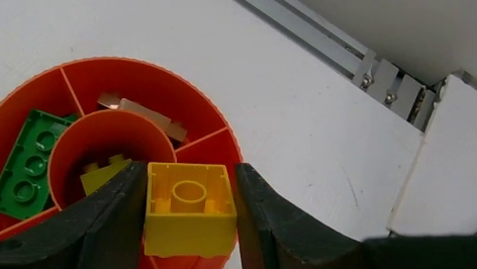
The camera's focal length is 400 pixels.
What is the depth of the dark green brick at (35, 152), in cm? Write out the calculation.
Real size ≈ 6.4 cm
Edges: (15, 217), (49, 113)
Size in pixels = √((49 - 15)² + (217 - 113)²) = 109 px
Distance = focal length × real size / size in pixels = 400 × 6.4 / 109 = 23.5 cm
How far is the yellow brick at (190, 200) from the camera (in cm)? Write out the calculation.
Real size ≈ 3.3 cm
Edges: (189, 255), (191, 163)
Size in pixels = √((191 - 189)² + (255 - 163)²) = 92 px
Distance = focal length × real size / size in pixels = 400 × 3.3 / 92 = 14.3 cm
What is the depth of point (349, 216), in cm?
33.9
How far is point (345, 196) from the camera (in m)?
0.344
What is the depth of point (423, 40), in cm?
40.7
